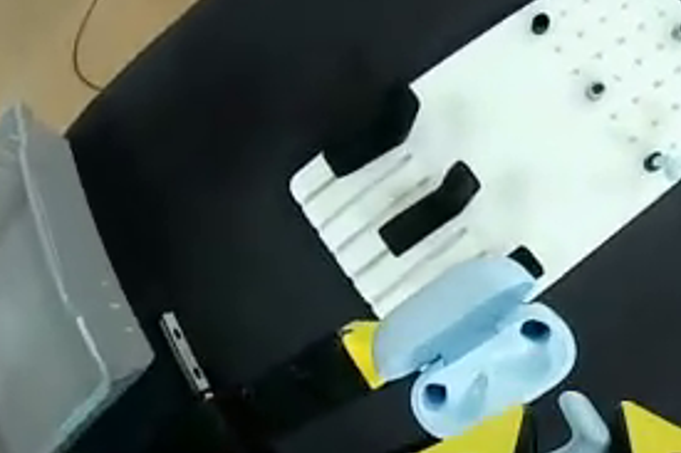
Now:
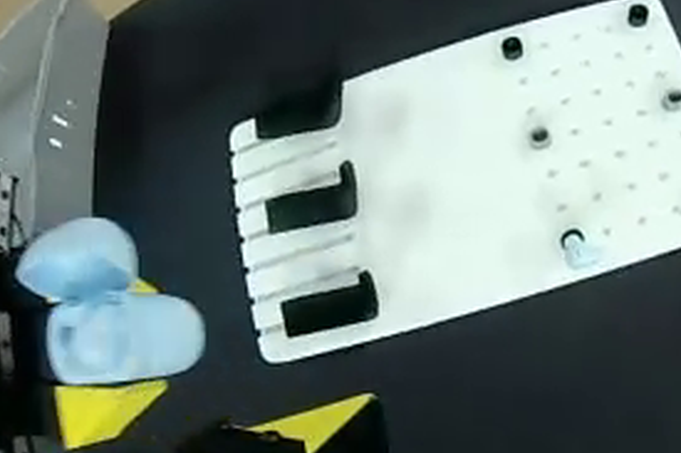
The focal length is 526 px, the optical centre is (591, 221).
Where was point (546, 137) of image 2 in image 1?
[601, 88]
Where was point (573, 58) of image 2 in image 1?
[590, 18]
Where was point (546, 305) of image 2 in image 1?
[649, 219]
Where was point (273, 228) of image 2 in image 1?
[395, 252]
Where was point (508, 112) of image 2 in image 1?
[557, 78]
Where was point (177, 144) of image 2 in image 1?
[221, 221]
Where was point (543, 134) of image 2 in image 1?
[598, 86]
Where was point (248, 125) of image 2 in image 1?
[313, 168]
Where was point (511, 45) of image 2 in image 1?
[540, 21]
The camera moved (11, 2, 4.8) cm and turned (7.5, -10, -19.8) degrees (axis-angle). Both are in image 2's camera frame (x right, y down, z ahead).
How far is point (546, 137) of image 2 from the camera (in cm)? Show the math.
In image 1: (601, 88)
Lens distortion: small
Without the rotation = (601, 88) rotated by (-7.5, 10, 19.8) degrees = (724, 183)
Disparity in x = 724 - 546 = 178 px
Pixels from centre = 724 - 591 = 133 px
Depth = (focal length · move right - pixels from centre · move ahead) / disparity = (526 · 11 - 133 · 4.8) / 178 = (5786 - 638.4) / 178 = 5147.6 / 178 = 28.9 cm
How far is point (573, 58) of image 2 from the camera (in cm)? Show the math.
In image 1: (590, 18)
Lens distortion: too large to triangulate
Depth ≈ 30.2 cm
